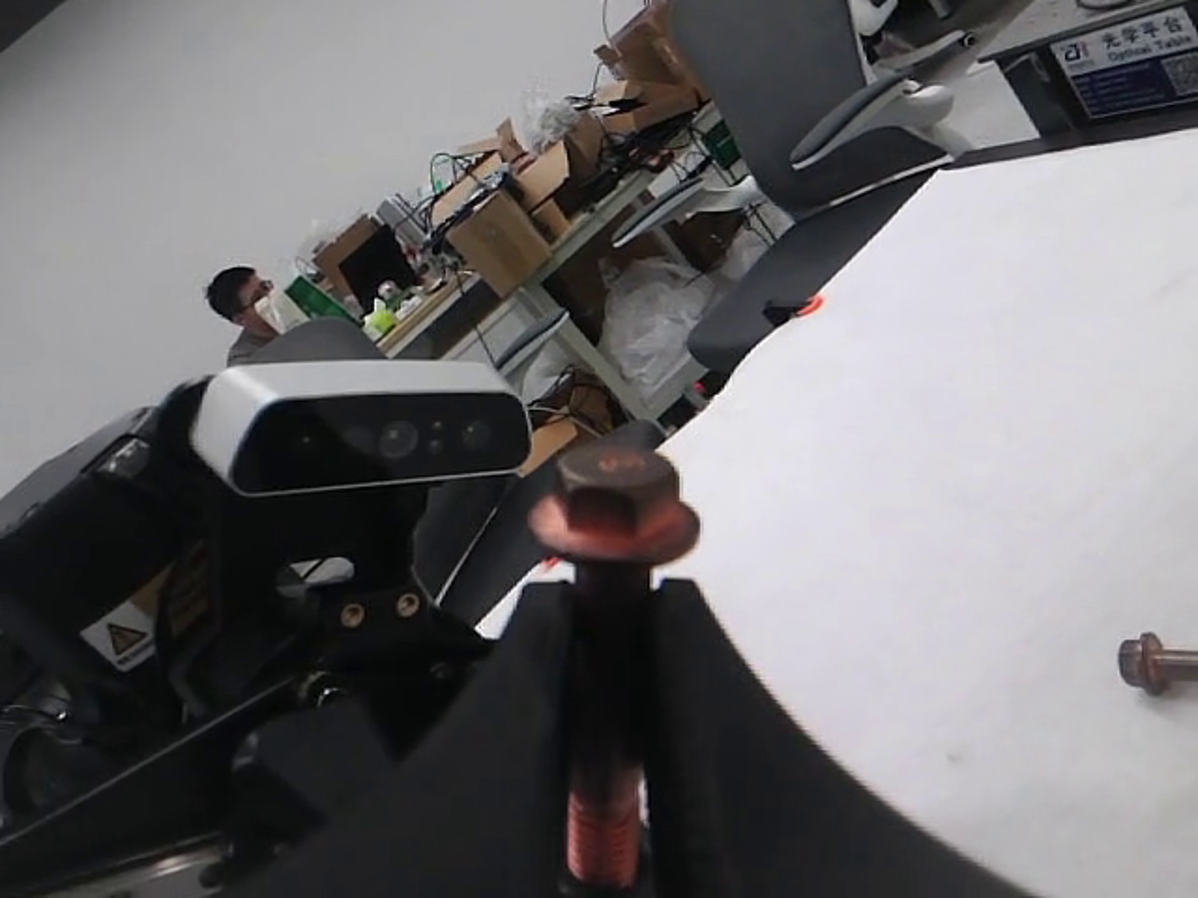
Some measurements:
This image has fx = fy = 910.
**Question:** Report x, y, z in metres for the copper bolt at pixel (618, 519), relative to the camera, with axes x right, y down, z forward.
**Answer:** (0.001, 0.011, 0.096)

